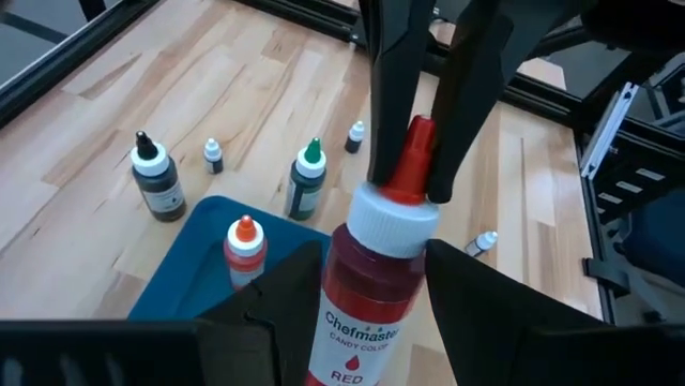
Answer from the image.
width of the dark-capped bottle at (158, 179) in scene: 1.4 inches
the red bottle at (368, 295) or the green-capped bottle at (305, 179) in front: The red bottle
